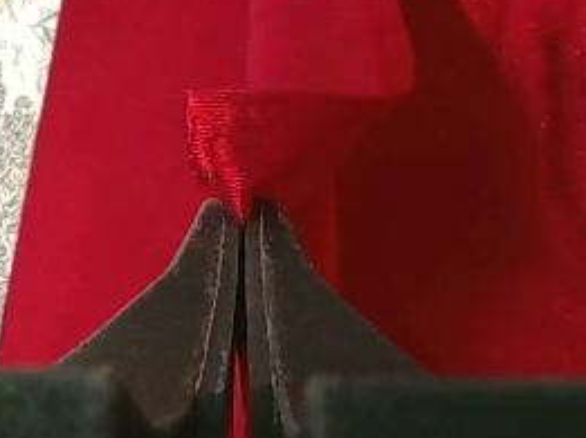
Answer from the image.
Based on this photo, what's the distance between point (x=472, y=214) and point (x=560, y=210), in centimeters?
Approx. 2.2 centimeters
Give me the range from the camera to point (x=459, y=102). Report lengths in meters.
Approx. 0.223 meters
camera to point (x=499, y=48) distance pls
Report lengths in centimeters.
Approx. 21.8 centimeters
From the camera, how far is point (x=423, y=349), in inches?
Approx. 8.7 inches
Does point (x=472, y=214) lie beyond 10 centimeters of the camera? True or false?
True
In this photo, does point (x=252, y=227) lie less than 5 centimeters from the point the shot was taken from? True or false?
False
